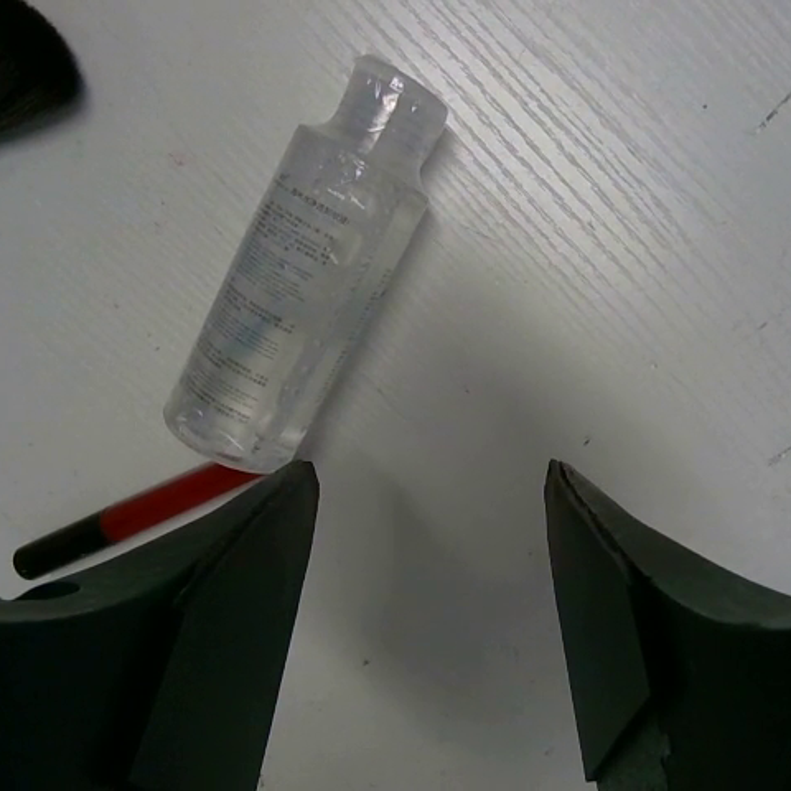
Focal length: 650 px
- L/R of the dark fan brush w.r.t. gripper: left
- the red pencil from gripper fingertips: 106 millimeters
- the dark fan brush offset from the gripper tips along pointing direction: 113 millimeters
